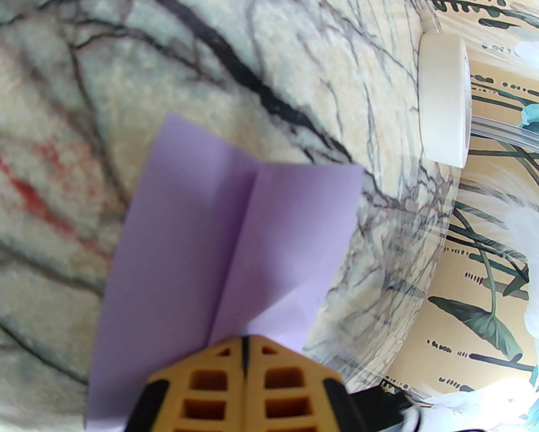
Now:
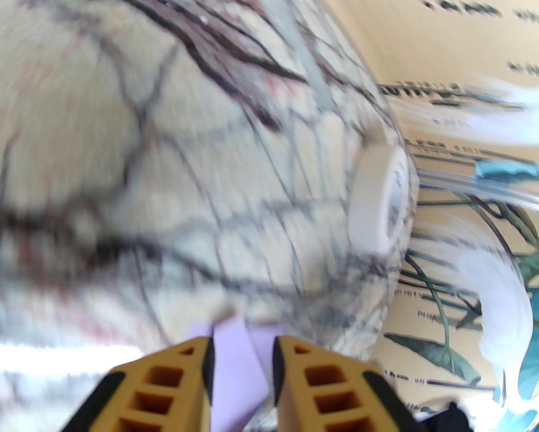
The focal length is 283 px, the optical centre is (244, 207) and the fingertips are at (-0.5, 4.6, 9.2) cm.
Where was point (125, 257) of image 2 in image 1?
out of view
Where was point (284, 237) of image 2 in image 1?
[359, 79]
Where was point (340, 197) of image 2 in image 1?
[411, 71]
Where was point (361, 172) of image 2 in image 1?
[426, 51]
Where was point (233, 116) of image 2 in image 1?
out of view
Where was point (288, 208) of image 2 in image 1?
[359, 35]
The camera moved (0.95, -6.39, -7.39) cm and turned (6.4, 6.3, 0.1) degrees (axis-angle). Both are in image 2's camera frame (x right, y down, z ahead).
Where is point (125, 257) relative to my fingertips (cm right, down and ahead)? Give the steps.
In image 1: out of view, so can't triangulate
Estimated depth ≈ 10.7 cm
Right of the camera ≈ -4.9 cm
Down from the camera ≈ 2.0 cm
From the fingertips = (right, down, depth) - fingertips = (-4.9, 2.0, 10.7) - (-0.5, 4.6, 9.2) = (-4.4, -2.6, 1.5) cm
Between the fingers? no
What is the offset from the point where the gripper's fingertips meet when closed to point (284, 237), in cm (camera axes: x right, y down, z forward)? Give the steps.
In image 1: (359, 79)
Lens distortion: too large to triangulate
Estimated depth ≈ 18.6 cm
Right of the camera = (x - centre x) * depth / focal length = (284 - 244) * 18.6 / 283 = 2.6 cm
Down from the camera = (y - centre y) * depth / focal length = (237 - 207) * 18.6 / 283 = 2.0 cm
From the fingertips = (right, down, depth) - fingertips = (2.6, 2.0, 18.6) - (-0.5, 4.6, 9.2) = (3.1, -2.6, 9.4) cm
Between the fingers? no
